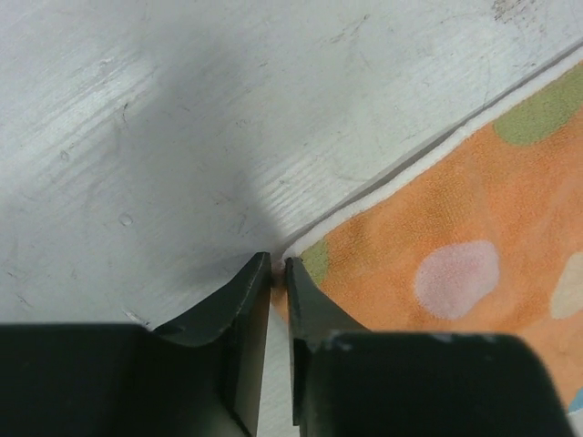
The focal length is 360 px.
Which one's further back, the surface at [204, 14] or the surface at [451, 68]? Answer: surface at [451, 68]
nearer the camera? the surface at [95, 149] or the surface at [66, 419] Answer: surface at [66, 419]
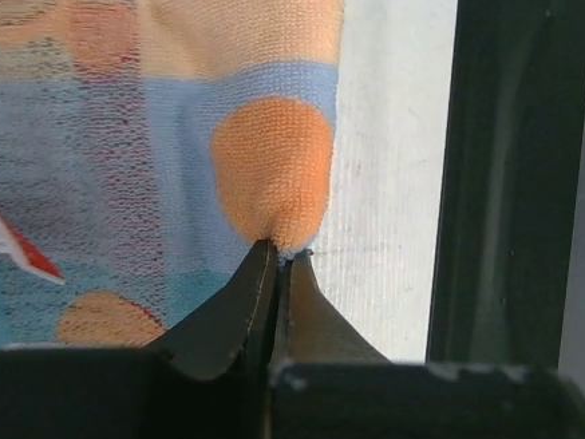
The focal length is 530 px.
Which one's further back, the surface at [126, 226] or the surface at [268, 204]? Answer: surface at [126, 226]
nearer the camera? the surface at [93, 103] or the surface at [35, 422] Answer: surface at [35, 422]
